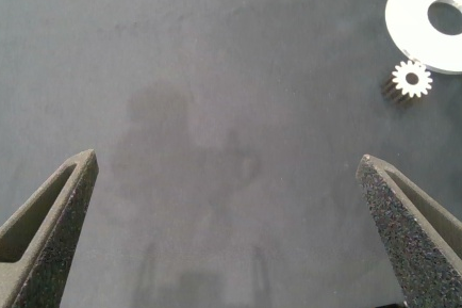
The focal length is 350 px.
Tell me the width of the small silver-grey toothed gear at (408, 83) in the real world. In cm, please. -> about 4.1cm
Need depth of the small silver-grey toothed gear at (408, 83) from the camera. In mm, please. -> about 362mm
